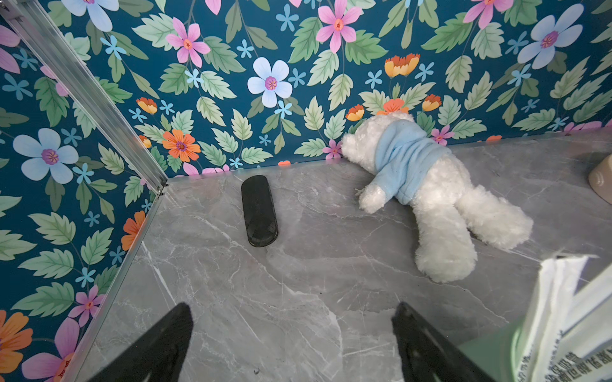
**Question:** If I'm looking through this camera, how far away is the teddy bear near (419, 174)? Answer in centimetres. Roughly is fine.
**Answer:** I'd estimate 33 centimeters.

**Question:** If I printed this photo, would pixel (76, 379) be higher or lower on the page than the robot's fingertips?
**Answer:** In the photo, pixel (76, 379) appears lower than the robot's fingertips.

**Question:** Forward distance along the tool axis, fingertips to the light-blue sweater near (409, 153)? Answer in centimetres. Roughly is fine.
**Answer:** Roughly 28 centimeters ahead of the tips.

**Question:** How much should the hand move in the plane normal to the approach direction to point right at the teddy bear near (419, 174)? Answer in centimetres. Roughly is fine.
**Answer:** Move 19 centimeters right and 4 centimeters down.

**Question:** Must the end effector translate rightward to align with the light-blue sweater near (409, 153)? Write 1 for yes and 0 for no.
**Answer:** 1

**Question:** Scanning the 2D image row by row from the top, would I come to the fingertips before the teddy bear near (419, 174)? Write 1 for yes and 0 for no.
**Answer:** 0.

